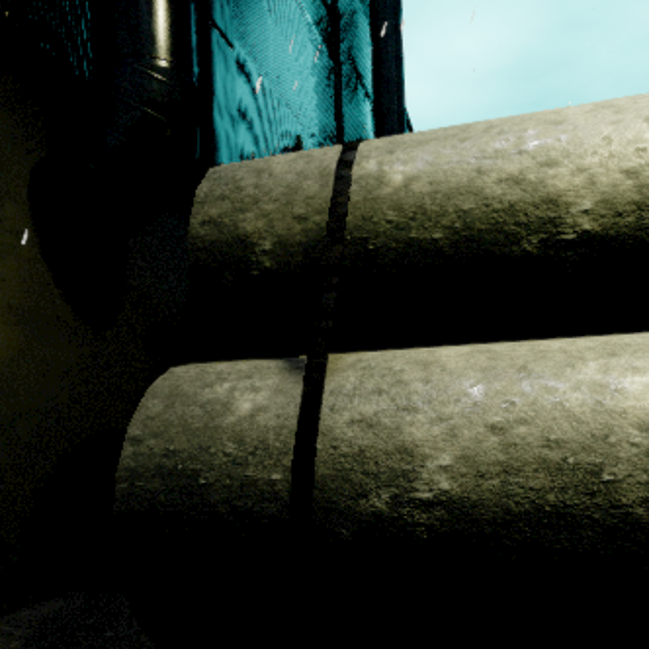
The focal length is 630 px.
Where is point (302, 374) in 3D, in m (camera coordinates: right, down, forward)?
(-0.13, 0.33, 3.80)

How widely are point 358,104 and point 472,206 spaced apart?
18.8 metres

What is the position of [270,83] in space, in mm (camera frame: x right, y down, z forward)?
(-1046, -4572, 13349)

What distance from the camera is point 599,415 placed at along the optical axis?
2997mm

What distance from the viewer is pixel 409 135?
4818 mm

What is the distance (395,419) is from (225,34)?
9.22 metres

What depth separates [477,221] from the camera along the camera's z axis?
416 cm

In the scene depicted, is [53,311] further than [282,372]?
Yes

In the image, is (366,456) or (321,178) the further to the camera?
(321,178)

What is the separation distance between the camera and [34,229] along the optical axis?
20.6ft

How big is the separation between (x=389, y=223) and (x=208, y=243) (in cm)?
134

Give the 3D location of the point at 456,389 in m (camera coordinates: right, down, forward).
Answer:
(0.71, 0.37, 3.35)

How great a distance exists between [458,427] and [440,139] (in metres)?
2.30

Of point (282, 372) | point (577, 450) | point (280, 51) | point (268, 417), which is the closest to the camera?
point (577, 450)

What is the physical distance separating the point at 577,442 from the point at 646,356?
66cm

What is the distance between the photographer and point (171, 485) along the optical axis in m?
3.45

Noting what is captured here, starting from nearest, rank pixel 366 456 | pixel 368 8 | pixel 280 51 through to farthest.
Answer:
pixel 366 456 < pixel 280 51 < pixel 368 8

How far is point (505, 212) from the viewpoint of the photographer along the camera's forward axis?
13.5ft

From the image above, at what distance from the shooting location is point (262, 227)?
182 inches

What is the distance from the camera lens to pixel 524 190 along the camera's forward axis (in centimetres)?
413

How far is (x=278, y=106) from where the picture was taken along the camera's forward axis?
13.7 m

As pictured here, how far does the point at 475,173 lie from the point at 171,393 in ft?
7.94

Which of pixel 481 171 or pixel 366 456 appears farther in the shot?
pixel 481 171
